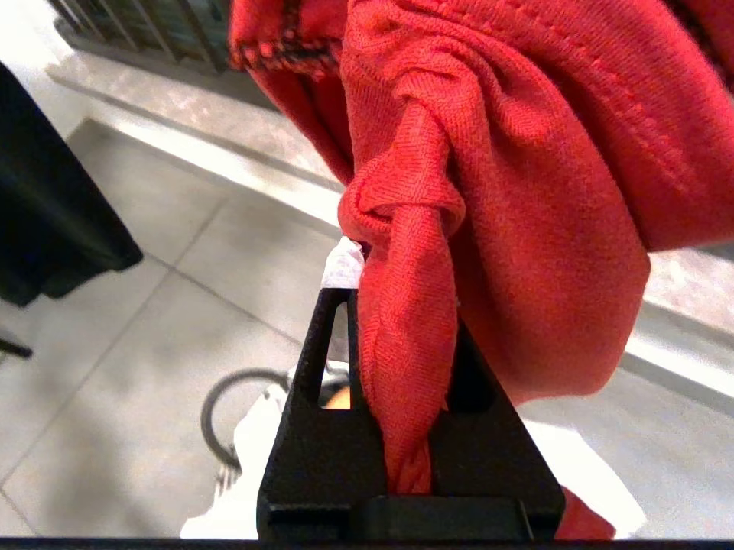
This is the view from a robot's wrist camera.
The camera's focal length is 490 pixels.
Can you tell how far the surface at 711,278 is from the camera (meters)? It's roughly 0.605 m from the lens.
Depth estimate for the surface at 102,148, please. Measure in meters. It's roughly 1.415 m from the lens.
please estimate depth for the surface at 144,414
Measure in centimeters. Around 98.2 cm.
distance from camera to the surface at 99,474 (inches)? It's about 37.0 in away.
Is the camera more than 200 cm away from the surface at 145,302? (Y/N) N
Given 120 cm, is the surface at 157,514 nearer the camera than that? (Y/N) Y
